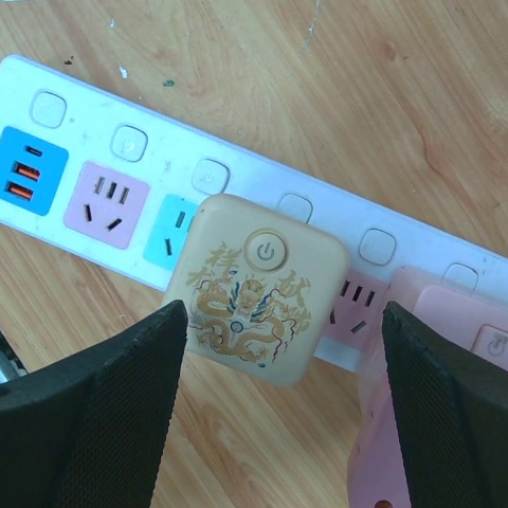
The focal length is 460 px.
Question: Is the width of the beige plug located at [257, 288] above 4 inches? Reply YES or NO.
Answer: NO

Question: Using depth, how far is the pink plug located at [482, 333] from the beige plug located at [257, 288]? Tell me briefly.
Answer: Just about 3.0 inches.

